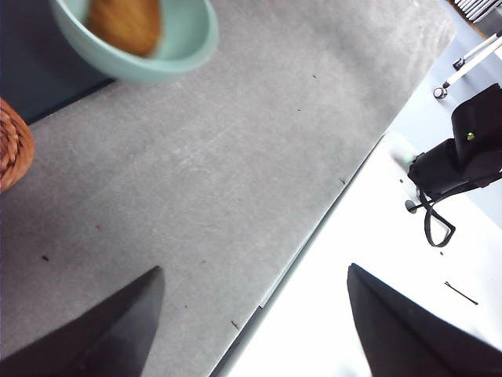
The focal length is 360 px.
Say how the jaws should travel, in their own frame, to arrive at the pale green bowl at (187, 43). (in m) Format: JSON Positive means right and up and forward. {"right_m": -0.072, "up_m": 0.082, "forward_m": 0.286}
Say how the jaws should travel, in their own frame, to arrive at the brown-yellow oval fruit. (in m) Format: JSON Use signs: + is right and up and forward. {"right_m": -0.118, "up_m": 0.097, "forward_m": 0.251}
